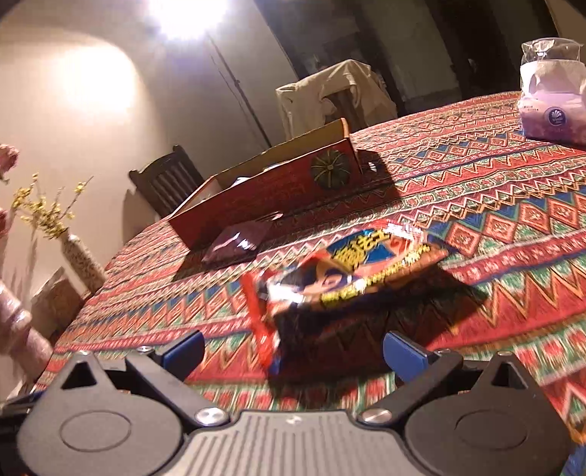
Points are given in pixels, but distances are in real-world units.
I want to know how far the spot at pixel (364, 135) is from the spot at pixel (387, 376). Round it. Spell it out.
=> twenty-four inches
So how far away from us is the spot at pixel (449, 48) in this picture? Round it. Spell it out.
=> fifty-eight inches
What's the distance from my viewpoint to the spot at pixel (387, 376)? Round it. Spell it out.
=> five inches
